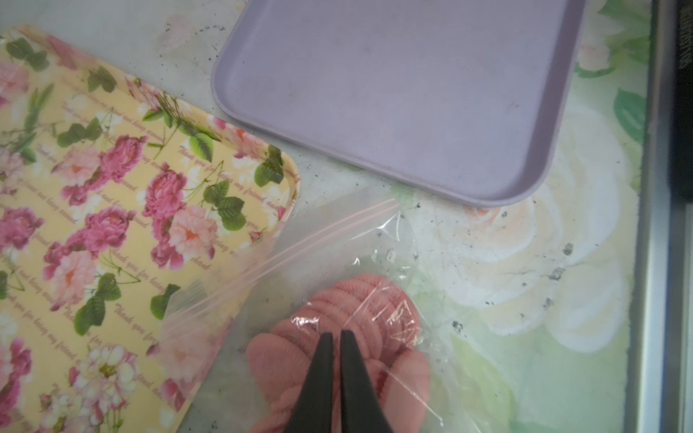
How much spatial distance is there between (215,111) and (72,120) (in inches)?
4.66

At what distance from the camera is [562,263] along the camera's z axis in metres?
0.133

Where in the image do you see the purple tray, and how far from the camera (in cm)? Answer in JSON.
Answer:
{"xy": [394, 94], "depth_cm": 16.6}

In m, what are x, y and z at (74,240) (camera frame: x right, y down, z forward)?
(-0.182, 0.020, 0.166)

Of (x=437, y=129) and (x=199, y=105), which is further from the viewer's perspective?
(x=199, y=105)

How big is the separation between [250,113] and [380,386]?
17.1 cm

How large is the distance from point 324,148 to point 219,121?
7.2 cm

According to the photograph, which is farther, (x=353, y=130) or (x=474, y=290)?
(x=353, y=130)

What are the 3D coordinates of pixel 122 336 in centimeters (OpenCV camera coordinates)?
(-13.3, 7.3, 14.9)

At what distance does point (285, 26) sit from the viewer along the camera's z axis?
0.189 m

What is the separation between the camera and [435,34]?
0.566 feet

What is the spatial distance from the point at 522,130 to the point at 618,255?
0.081 m

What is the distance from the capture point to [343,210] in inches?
6.07

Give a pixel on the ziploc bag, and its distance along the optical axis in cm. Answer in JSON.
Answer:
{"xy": [338, 240], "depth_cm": 15.0}

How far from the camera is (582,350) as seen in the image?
0.123m

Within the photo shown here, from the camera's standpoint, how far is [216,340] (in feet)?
0.469

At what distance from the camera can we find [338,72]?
17.4 centimetres

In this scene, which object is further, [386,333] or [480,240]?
[480,240]

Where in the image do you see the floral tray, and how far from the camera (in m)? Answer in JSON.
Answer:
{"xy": [112, 224], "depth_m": 0.166}

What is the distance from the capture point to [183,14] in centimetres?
20.9

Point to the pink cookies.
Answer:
(360, 307)
